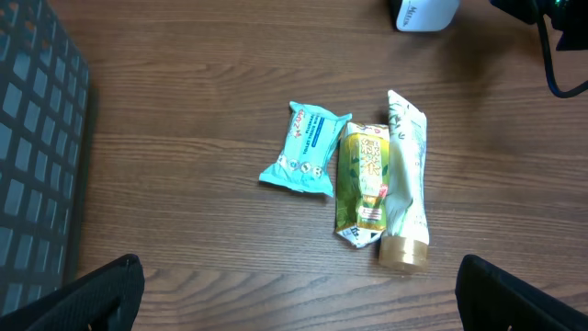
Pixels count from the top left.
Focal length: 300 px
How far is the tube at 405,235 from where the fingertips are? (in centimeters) 23.8
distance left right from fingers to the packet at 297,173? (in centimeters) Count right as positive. 0.2
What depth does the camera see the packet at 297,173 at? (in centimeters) 34.3
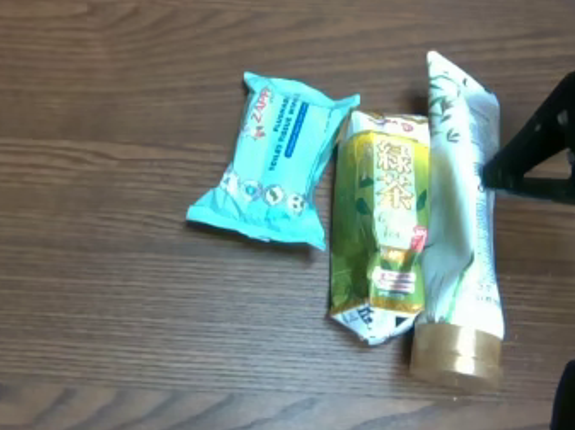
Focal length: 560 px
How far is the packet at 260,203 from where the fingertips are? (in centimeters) 24.8
